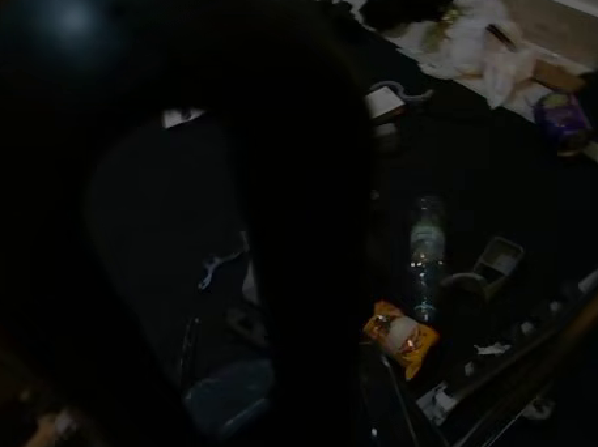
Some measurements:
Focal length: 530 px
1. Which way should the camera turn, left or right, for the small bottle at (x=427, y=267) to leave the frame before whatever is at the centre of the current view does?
left
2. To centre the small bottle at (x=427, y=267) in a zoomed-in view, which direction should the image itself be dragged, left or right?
left
